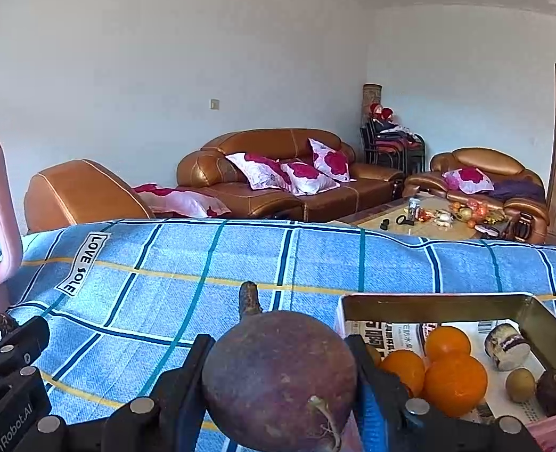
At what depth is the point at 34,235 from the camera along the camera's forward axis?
1.344ft

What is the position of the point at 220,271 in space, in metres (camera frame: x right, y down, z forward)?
(-0.058, 0.046, 0.325)

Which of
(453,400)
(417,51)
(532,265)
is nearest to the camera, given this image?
(453,400)

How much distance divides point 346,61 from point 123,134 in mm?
2966

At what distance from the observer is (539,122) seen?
2.802m

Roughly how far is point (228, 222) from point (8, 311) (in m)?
0.293

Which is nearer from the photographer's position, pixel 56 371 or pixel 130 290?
pixel 56 371

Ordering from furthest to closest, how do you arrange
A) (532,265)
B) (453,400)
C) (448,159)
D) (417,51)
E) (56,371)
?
(417,51) → (448,159) → (532,265) → (56,371) → (453,400)

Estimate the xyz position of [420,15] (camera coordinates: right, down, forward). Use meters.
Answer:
(1.892, -2.890, 3.441)

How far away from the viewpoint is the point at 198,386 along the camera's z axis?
83mm

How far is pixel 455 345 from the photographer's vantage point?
0.678 feet

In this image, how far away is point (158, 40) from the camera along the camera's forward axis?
82.36 inches

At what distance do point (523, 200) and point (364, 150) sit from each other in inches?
81.35

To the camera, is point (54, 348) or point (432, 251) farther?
point (432, 251)

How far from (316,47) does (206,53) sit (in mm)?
1512

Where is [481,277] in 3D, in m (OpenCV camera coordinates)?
(0.213, 0.049, 0.293)

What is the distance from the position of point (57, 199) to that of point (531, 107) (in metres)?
4.408

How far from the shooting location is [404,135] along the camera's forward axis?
357.9cm

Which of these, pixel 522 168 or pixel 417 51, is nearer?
pixel 522 168

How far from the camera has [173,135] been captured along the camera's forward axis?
7.875ft

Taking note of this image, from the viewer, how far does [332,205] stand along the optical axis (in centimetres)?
241.1

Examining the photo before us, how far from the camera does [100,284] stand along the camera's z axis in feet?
1.013

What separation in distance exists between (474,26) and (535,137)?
156.7cm
